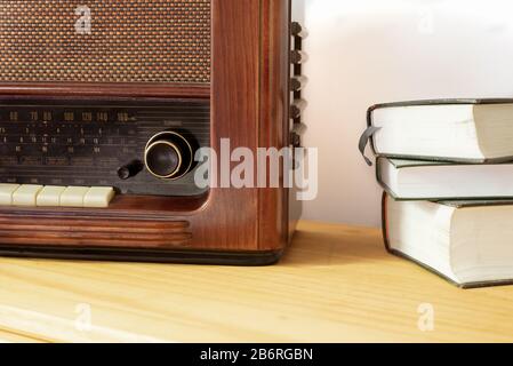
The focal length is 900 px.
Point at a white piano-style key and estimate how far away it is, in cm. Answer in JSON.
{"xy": [26, 195], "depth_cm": 87.6}
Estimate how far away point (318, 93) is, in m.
1.115
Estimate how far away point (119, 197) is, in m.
0.893
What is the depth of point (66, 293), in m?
0.771
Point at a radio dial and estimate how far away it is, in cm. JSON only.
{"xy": [169, 156], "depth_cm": 86.8}
